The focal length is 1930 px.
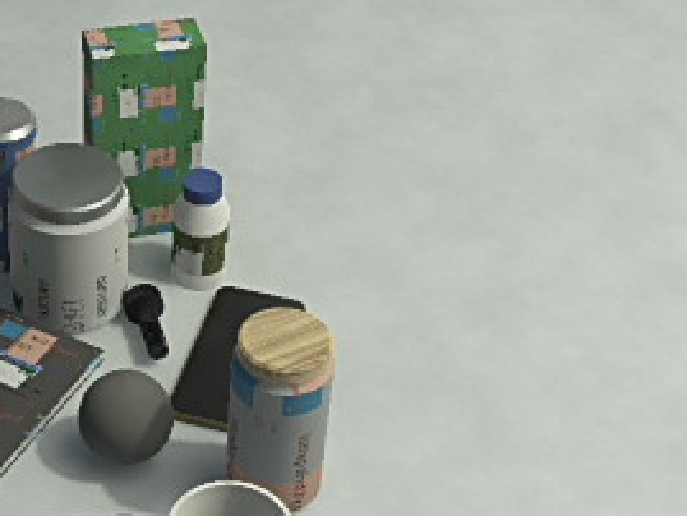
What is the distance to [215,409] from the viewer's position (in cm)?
138.4

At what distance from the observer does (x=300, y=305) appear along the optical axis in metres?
1.48

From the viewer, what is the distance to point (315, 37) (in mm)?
1772

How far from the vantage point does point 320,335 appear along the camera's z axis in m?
1.26

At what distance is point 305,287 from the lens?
1.51 m

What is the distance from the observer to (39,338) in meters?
1.42

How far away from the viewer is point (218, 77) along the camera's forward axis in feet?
5.62

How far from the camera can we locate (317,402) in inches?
49.62
